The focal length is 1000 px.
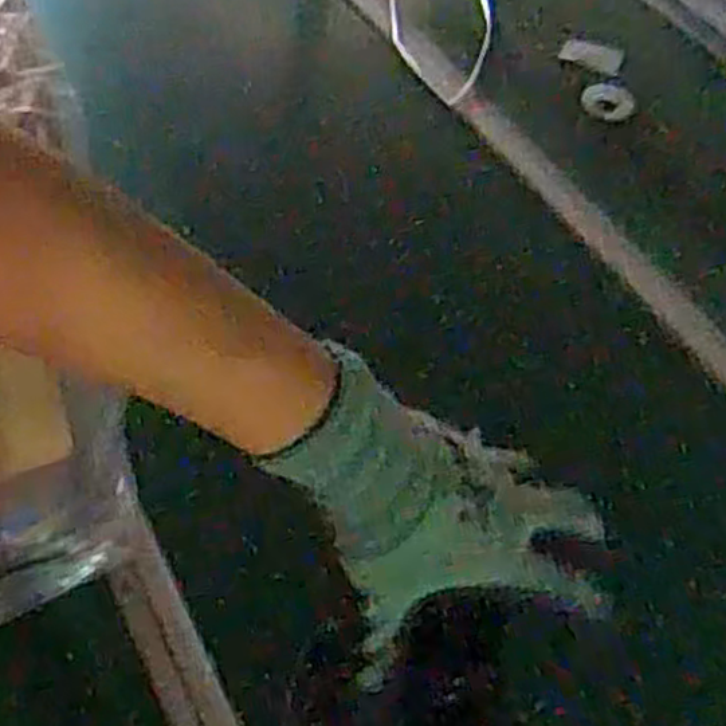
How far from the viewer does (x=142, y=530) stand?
695 mm

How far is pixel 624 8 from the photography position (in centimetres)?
129.8

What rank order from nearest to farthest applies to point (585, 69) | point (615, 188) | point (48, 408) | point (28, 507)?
point (48, 408)
point (28, 507)
point (615, 188)
point (585, 69)

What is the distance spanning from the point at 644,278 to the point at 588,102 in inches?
10.99

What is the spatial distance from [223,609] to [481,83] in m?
0.782

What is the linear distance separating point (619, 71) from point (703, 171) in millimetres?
204

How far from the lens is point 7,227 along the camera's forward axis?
334mm

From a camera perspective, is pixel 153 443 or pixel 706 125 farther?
pixel 706 125

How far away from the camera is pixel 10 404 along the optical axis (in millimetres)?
540

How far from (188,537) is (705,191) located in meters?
0.671

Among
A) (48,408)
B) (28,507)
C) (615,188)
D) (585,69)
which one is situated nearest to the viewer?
(48,408)

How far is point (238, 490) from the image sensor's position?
2.278 feet

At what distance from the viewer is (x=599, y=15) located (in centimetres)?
128.6

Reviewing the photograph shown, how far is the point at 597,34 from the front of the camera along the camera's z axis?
127.1 centimetres

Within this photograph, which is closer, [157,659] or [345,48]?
[157,659]

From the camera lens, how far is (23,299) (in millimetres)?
348

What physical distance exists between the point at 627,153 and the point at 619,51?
175 millimetres

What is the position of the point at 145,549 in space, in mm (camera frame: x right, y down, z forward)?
(-152, 130, 695)

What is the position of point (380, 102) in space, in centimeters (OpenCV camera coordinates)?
(2.1, -31.6, 120.0)

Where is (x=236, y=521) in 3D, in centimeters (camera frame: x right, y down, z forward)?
(-8.8, 11.0, 69.5)

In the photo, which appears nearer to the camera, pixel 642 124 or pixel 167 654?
pixel 167 654

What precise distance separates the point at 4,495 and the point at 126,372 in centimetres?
36.6

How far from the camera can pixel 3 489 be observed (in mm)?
676
